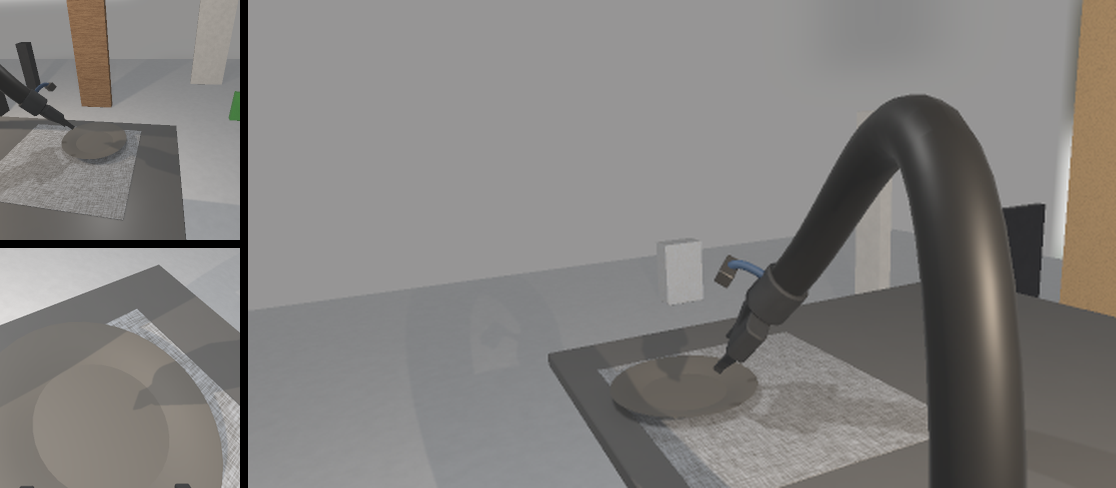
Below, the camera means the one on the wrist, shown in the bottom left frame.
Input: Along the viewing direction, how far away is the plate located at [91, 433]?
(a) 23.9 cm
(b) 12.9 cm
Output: a
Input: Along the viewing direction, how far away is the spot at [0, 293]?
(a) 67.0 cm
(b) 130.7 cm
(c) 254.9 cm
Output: b
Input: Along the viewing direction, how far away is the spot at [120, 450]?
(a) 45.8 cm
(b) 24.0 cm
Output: b
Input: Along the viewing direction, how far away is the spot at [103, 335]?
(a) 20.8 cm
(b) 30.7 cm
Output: b
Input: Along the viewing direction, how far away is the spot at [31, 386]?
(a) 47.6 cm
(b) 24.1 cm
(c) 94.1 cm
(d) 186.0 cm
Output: b
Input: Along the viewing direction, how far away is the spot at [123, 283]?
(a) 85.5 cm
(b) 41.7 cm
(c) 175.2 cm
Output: b
